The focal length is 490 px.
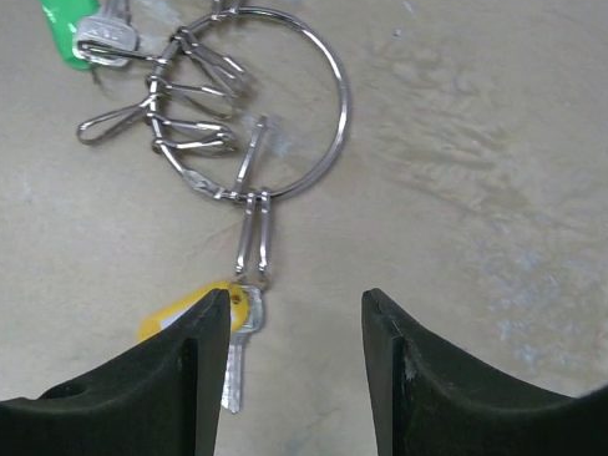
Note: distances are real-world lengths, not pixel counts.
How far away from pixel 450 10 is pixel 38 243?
0.20m

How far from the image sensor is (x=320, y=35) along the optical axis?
215mm

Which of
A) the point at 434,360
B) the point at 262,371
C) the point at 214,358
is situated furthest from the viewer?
the point at 262,371

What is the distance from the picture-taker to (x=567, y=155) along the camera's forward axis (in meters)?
0.22

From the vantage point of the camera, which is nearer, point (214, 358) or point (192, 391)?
point (192, 391)

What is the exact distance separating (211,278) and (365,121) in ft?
0.31

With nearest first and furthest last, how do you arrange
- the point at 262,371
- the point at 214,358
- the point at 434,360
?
1. the point at 434,360
2. the point at 214,358
3. the point at 262,371

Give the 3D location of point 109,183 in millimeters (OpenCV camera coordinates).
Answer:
(-82, -19, 206)

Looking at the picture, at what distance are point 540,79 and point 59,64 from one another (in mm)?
209

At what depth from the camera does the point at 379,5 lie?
217 mm

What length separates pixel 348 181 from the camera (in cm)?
21.0

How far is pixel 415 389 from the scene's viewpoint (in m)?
0.08

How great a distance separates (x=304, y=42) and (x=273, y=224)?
3.15 inches

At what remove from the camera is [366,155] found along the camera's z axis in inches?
8.33

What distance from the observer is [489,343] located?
8.19 inches

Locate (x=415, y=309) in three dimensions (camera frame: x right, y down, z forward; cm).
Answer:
(4.7, 3.5, 20.8)

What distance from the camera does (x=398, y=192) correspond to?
0.692 ft

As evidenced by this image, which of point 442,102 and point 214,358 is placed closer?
point 214,358

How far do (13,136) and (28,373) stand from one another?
0.10 metres

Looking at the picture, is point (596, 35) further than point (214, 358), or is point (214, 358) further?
point (596, 35)

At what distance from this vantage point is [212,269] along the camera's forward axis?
0.673 feet

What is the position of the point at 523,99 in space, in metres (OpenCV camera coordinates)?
(0.097, -0.057, 0.217)

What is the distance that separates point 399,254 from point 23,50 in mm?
182
